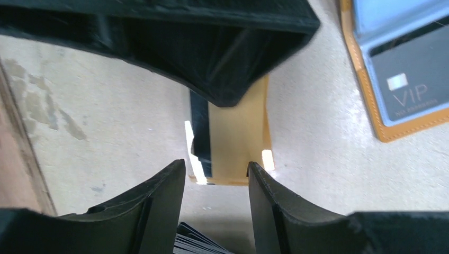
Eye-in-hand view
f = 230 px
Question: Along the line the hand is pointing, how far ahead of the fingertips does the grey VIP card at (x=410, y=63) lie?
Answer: Around 4.7 centimetres forward.

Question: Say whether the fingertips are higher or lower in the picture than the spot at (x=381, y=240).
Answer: In the picture, the fingertips appear higher than the spot at (x=381, y=240).

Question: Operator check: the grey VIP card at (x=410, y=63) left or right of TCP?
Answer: right

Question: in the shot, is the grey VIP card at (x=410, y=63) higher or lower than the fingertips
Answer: In the shot, the grey VIP card at (x=410, y=63) appears higher than the fingertips.

